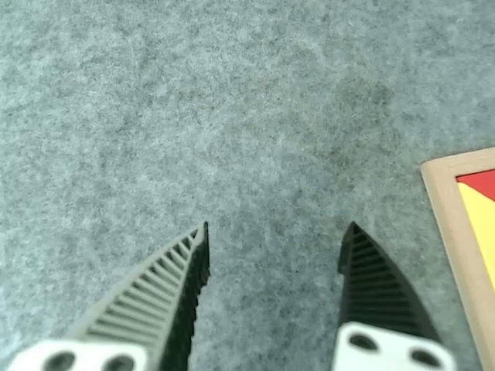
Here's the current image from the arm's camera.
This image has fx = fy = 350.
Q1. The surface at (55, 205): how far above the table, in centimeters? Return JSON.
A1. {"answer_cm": 0.0}

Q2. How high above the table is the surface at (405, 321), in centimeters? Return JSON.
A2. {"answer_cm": 6.9}

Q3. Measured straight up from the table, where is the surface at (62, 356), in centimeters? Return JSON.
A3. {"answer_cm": 7.5}

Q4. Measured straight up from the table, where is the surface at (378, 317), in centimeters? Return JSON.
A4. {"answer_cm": 6.7}

